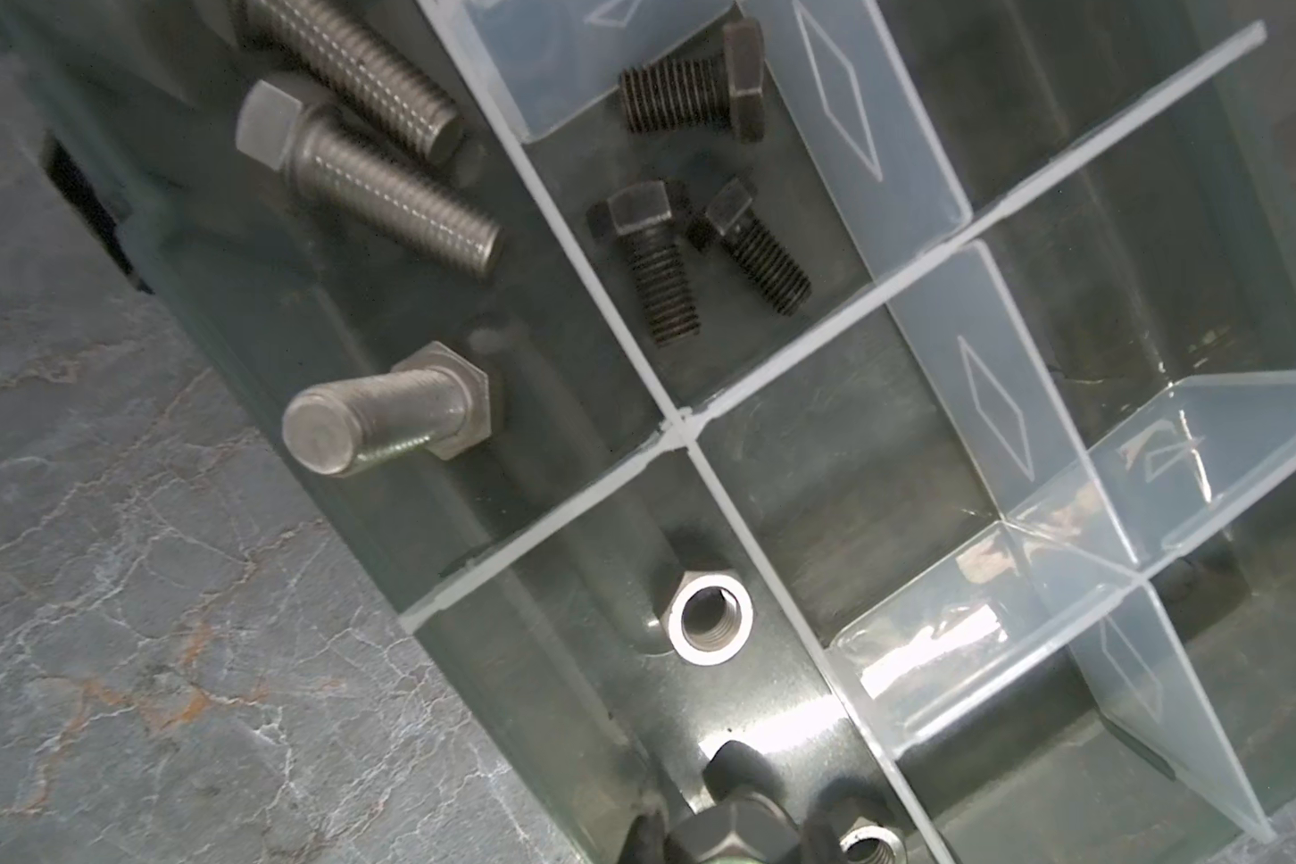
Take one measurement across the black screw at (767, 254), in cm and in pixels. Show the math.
Real size ≈ 3.2 cm
Opposite edges: (708, 204), (811, 291)
Apparent size = sqrt((811 - 708)^2 + (291 - 204)^2) = 135 px
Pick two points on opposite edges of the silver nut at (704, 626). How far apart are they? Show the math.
Real size ≈ 2.4 cm
Opposite edges: (687, 661), (732, 573)
Apparent size = sqrt((732 - 687)^2 + (661 - 573)^2) = 99 px
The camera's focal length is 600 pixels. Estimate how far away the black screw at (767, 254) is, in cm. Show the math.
Distance = focal length * real size / apparent size = 600 * 3.2 / 135 = 14.2 cm
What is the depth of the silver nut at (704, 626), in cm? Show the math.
Distance = focal length * real size / apparent size = 600 * 2.4 / 99 = 14.5 cm
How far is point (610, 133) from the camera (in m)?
0.144
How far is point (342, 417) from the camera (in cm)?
10.5
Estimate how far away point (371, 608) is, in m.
0.157
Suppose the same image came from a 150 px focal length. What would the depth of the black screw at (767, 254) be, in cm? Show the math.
Distance = focal length * real size / apparent size = 150 * 3.2 / 135 = 3.6 cm
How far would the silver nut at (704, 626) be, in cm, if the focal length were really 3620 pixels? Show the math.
Distance = focal length * real size / apparent size = 3620 * 2.4 / 99 = 87.8 cm
